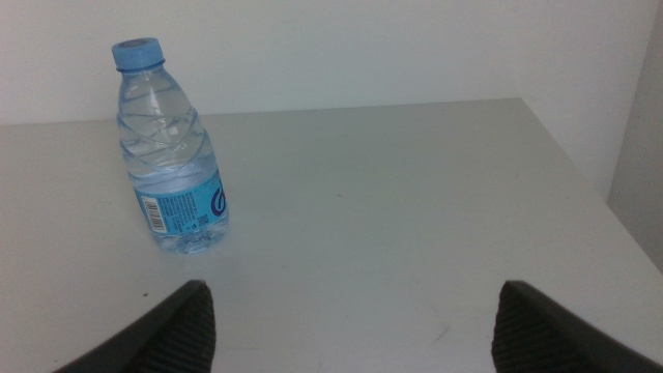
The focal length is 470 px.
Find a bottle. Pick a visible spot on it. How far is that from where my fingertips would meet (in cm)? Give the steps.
Where the fingertips would meet: at (353, 315), depth: about 11.9 cm
Bottle: at (164, 139), depth: about 33.5 cm
Forward = object depth - fingertip depth = 33.5 - 11.9 = 21.6 cm
Right of the fingertips: about -12.2 cm
Down from the fingertips: about -6.7 cm
Distance = sqrt(forward^2 + right^2 + down^2) = sqrt(21.6^2 + (-12.2)^2 + (-6.7)^2) = 25.7 cm
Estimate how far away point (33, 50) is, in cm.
59.0
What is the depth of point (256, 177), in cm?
49.5
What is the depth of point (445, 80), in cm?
61.4
